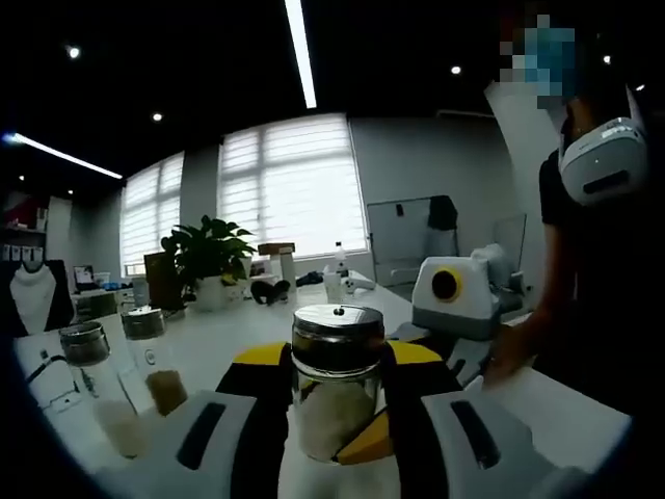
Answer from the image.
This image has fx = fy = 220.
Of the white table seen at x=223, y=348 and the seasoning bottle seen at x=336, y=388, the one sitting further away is the white table.
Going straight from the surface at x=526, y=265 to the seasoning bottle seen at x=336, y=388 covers 2.28 m.
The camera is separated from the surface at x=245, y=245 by 0.79 m.
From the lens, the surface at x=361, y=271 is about 2.30 m away.
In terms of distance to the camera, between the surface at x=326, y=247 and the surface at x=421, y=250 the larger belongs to the surface at x=326, y=247.
